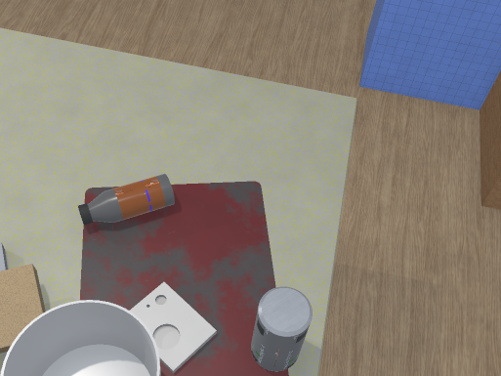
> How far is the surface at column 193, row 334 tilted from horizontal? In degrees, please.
0
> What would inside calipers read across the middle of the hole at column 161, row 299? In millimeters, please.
16
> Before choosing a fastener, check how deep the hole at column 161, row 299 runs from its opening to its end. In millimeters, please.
6
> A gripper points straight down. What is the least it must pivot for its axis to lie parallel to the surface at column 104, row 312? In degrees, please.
1
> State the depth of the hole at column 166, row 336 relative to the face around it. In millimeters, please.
7
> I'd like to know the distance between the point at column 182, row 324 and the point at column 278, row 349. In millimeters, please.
153
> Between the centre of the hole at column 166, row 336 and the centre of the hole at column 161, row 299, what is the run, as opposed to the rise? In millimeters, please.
55
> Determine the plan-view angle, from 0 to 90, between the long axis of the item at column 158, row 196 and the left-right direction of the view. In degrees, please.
24
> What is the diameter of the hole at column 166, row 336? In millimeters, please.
36
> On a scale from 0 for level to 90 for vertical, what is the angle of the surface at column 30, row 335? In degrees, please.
89
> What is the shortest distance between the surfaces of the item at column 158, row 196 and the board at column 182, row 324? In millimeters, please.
116
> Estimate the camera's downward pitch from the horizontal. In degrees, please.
53
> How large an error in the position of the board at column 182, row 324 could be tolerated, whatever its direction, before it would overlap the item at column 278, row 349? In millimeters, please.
49
